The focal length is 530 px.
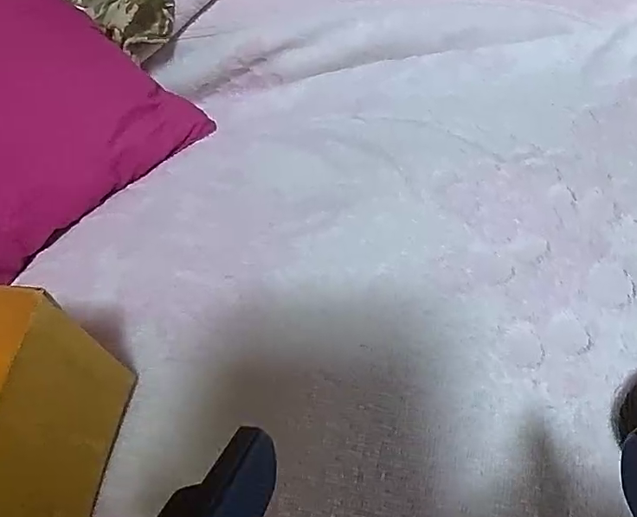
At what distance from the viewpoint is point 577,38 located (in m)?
0.352

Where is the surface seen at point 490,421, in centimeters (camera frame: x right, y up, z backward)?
(5.5, -5.4, -16.2)

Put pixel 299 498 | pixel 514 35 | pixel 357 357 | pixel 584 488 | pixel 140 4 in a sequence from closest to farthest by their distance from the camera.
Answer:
pixel 584 488 < pixel 299 498 < pixel 357 357 < pixel 514 35 < pixel 140 4

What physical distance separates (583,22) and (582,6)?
2.7cm

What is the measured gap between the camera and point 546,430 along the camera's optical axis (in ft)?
0.502

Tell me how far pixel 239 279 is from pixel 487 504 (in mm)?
153

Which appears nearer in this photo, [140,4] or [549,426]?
[549,426]

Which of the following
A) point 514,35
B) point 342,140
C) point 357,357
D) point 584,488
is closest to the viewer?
point 584,488

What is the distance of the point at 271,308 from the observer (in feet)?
0.756

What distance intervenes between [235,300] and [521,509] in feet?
0.501

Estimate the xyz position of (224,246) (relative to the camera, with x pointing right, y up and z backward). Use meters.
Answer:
(-0.049, 0.006, -0.275)

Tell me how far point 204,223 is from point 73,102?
16.6 centimetres

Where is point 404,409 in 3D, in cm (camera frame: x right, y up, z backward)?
(2.9, -5.2, -17.6)

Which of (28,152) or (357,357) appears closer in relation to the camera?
(357,357)

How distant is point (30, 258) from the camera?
346mm

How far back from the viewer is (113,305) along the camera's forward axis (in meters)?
0.270

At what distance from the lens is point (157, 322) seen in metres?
0.248

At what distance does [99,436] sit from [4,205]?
8.17 inches

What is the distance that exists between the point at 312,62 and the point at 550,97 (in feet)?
0.715

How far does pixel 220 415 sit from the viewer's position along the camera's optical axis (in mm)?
198

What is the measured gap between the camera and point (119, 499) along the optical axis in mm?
185

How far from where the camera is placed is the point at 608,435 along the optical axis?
144 millimetres
